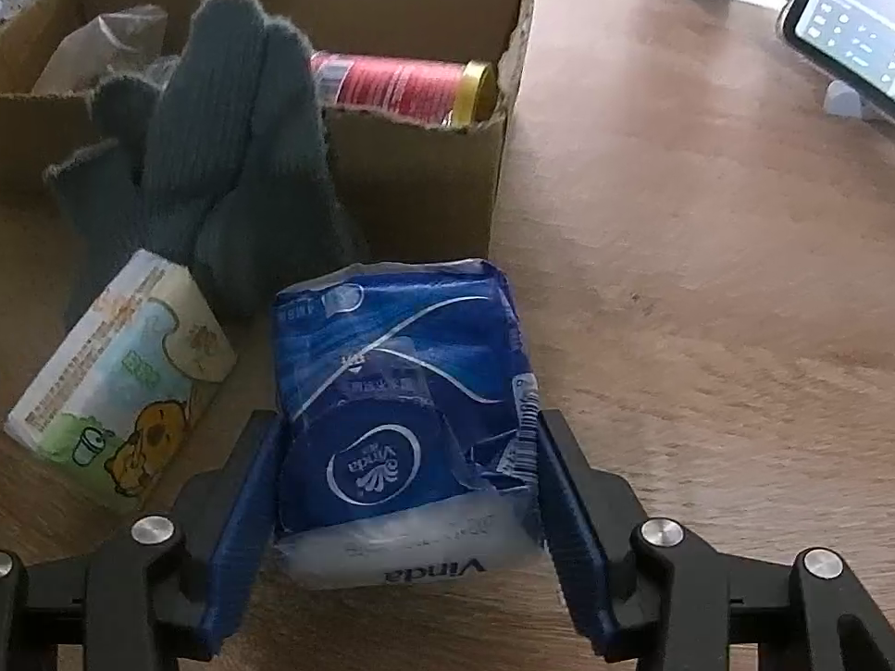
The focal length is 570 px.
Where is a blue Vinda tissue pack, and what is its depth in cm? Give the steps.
Location: (405, 382)
Edges: (289, 426), (536, 421)
Apparent span = √((536 − 289)² + (426 − 421)²) = 247 px
Actual span ≈ 5.0 cm
Depth = focal length × actual span ÷ apparent span = 570 × 5.0 ÷ 247 = 11.5 cm
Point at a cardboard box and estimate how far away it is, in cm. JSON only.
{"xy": [421, 190], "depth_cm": 16.2}
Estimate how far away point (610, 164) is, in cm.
22.9
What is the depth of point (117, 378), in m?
0.123
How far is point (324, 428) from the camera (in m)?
0.111
